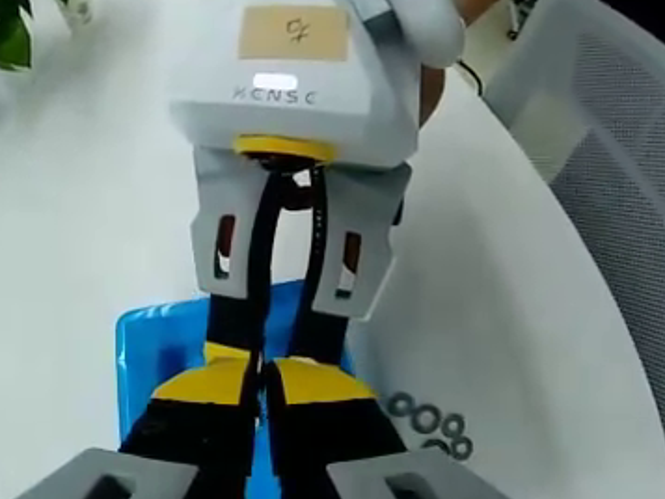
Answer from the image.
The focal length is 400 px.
Say the depth of the container located at column 142, row 345. Answer: It's 208 mm away.
Please identify which of the spot at column 490, row 317 and the spot at column 457, row 13 is nearest the camera. Answer: It's the spot at column 457, row 13.
Seen from the camera, which is farther off, the spot at column 366, row 336 or the spot at column 131, row 220? Answer: The spot at column 131, row 220, I'd say.
What's the depth of the spot at column 546, row 280 in this frame? Answer: The depth is 275 mm.
